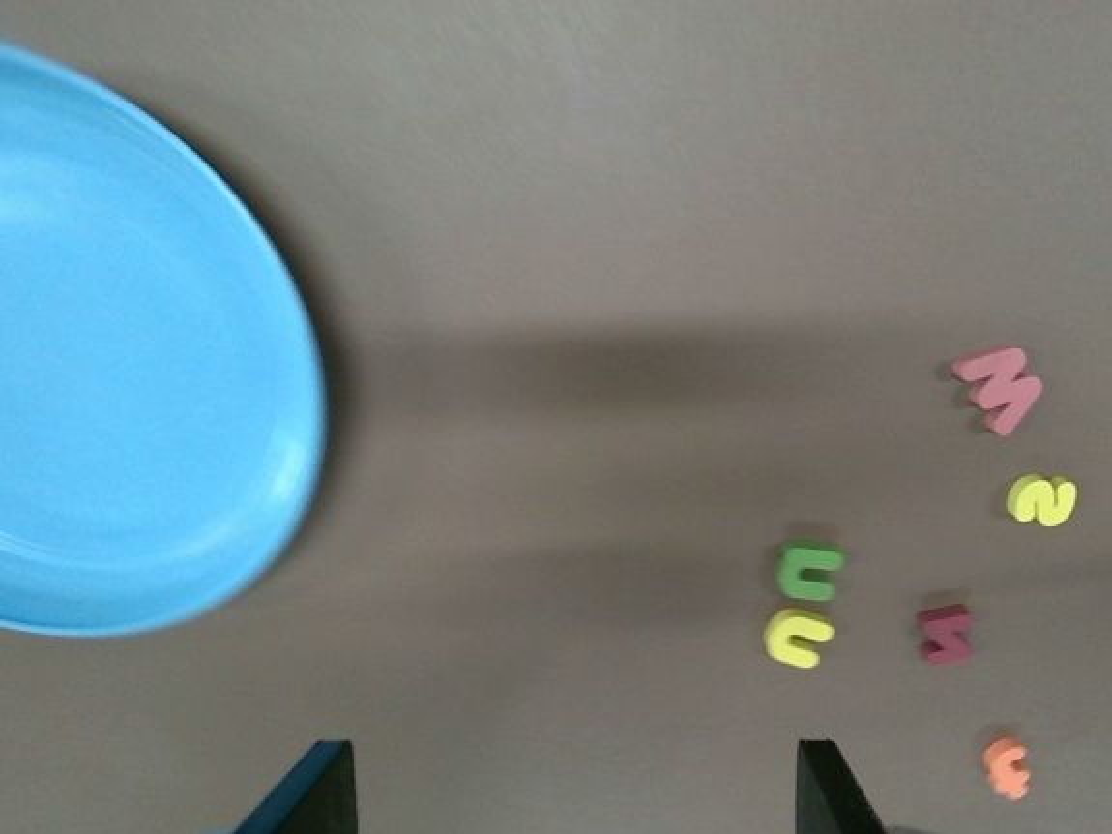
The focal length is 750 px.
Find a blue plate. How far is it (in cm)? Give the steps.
Pixel: (161, 368)
Edges: (162, 128), (162, 624)
Apparent size = 624 − 128 = 496 px
Physical size ≈ 17.2 cm
Depth = focal length × physical size ÷ apparent size = 750 × 17.2 ÷ 496 = 26.0 cm
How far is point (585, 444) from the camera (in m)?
0.293
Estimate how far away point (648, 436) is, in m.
0.293
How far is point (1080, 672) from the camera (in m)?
0.343
